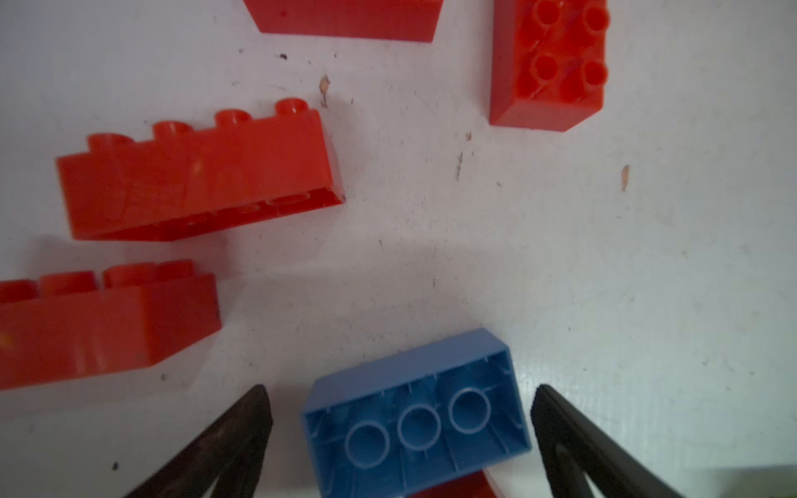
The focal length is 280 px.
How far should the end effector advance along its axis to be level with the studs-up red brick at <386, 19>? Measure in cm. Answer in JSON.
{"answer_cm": 5.6}
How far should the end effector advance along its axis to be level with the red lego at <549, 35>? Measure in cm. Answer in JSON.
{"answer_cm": 4.7}
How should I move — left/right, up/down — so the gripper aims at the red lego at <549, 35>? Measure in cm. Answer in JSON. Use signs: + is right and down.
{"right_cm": 4.9, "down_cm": -10.4}
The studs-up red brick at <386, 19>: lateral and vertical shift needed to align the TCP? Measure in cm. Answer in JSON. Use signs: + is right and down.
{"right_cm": -0.4, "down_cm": -10.9}
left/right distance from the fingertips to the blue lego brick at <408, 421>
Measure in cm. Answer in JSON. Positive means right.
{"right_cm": 0.3}
